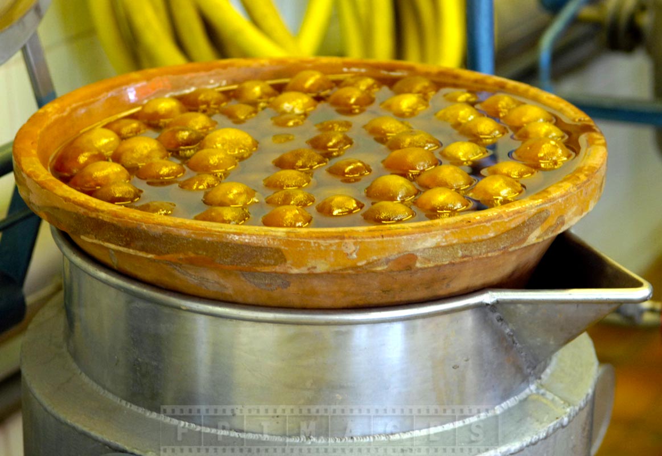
Operator: What's the as-the-crow-flies distance from the terracotta clay bowl at pixel column 300, row 248 to point column 428, row 334?
Robot: 13.3 cm.
Operator: From point column 127, row 276, how far is point column 94, row 231?
Robot: 6.5 cm.
Operator: Where along the depth axis is point column 428, row 334, counting from the camera?
Robot: 93.6 cm.
Operator: Which sits closer to the camera, point column 265, row 89 or point column 94, row 231, in this frame?
Robot: Point column 94, row 231.
